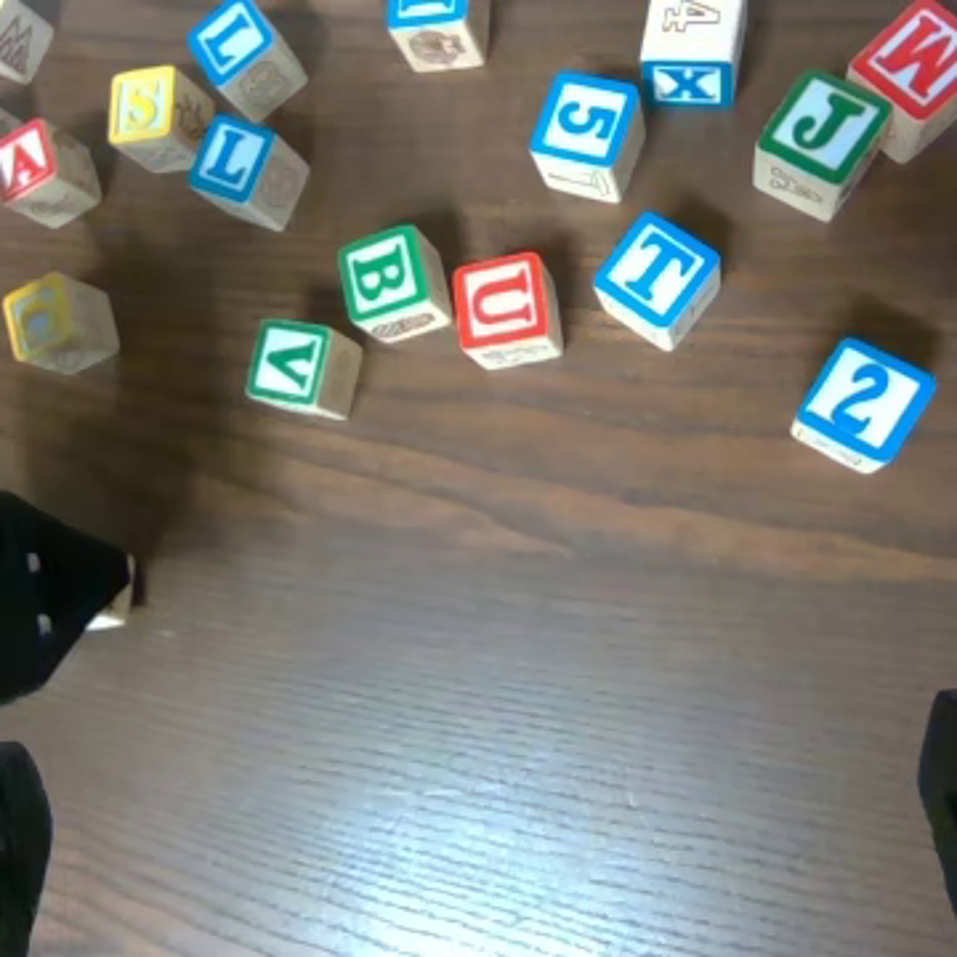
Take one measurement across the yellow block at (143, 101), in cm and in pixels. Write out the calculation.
Physical size ≈ 2.9 cm
Edge pixels: (143, 70), (143, 139)
Size in the image = 139 - 70 = 69 px
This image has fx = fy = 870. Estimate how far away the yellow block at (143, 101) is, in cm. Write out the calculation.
Depth = focal length * physical size / size in the image = 870 * 2.9 / 69 = 36.6 cm
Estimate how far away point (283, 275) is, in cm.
35.1
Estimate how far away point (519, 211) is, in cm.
32.3
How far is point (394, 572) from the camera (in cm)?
32.4
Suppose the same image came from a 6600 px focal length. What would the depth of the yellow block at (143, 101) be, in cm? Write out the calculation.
Depth = focal length * physical size / size in the image = 6600 * 2.9 / 69 = 277.4 cm
